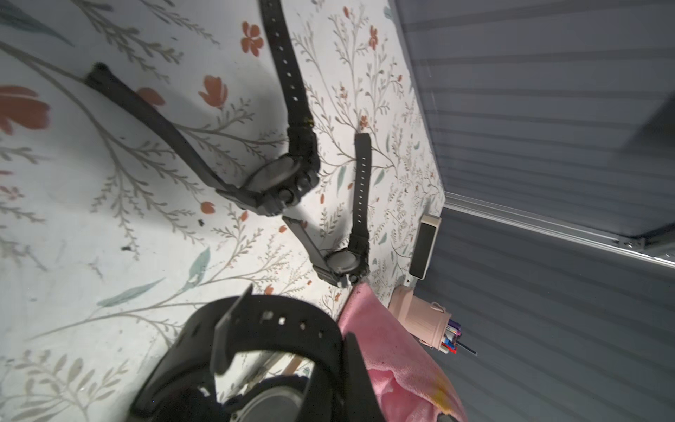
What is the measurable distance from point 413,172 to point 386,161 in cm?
12.4

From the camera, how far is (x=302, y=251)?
23.9 cm

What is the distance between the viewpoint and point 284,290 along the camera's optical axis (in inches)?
9.21

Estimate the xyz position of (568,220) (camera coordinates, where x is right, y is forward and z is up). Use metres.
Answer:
(0.601, 0.613, -0.023)

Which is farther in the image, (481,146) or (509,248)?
(509,248)

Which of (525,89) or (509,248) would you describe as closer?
(525,89)

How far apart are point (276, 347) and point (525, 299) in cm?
80.9

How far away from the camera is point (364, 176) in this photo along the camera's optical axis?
26.2 cm

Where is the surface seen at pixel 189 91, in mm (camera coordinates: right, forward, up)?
(-79, 126, 60)

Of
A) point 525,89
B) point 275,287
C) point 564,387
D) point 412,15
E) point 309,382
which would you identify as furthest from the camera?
point 564,387

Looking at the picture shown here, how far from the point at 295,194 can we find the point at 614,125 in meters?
0.449

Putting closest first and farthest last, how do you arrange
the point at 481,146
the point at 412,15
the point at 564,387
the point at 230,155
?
the point at 230,155, the point at 412,15, the point at 481,146, the point at 564,387

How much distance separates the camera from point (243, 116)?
0.153 m

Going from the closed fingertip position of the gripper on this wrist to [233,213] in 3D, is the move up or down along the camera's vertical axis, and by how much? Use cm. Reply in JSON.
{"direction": "up", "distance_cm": 4.9}

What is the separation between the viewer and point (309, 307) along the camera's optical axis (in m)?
0.081

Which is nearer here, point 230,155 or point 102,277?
point 102,277

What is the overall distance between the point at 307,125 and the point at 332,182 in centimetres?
9.7

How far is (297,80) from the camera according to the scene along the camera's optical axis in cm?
14.8

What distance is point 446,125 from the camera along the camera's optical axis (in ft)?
1.541

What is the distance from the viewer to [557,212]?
0.601 metres

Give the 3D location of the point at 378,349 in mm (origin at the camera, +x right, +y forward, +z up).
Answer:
(63, 356, -195)

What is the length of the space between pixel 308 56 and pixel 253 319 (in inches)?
7.10

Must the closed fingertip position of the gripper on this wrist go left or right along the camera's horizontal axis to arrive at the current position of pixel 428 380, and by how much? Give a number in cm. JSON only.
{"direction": "right", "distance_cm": 12.4}

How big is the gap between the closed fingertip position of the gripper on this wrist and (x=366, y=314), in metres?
0.306

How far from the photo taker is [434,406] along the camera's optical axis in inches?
12.35

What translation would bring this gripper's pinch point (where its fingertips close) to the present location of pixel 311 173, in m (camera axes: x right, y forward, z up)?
(-0.016, 0.048, 0.072)

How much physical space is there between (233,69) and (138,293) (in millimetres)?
132
